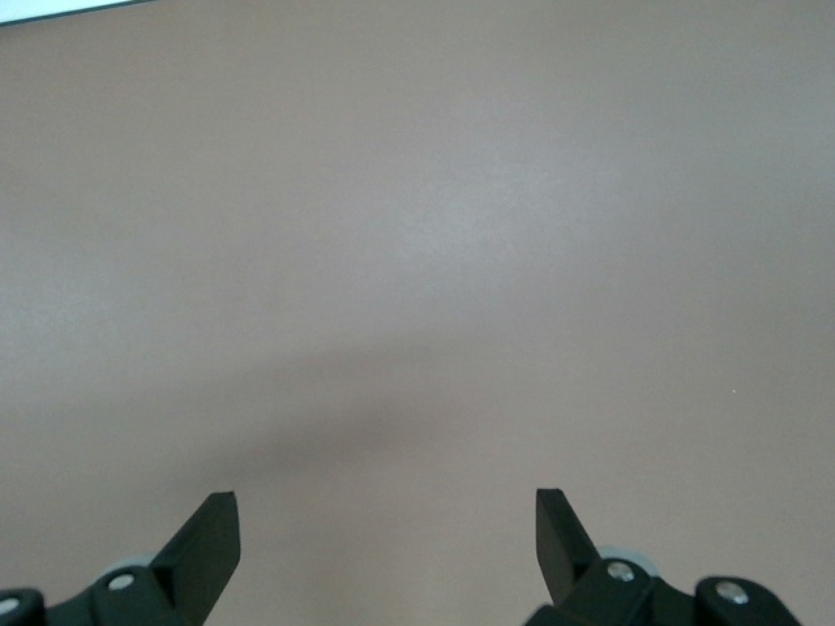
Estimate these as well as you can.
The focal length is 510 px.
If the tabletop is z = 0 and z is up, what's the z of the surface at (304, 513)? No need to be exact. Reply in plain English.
Its height is 0 mm.

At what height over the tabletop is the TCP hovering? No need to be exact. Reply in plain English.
I'd estimate 450 mm.

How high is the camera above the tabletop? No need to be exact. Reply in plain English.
The camera is at 609 mm.

